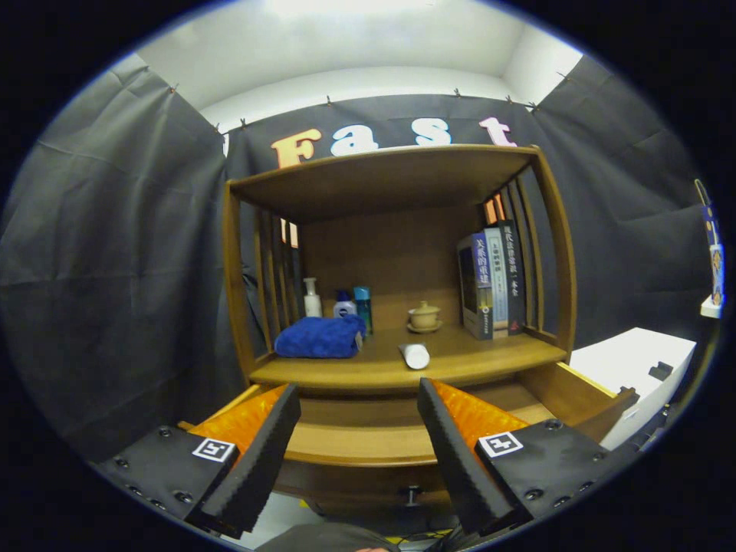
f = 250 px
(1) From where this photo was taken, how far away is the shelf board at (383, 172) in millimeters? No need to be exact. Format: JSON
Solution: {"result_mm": 440}
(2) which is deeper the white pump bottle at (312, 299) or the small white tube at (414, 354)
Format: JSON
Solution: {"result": "white pump bottle"}
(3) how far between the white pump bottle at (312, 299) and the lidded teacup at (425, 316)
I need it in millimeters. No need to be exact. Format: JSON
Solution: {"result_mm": 317}
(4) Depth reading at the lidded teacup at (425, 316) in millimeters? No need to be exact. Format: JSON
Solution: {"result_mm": 611}
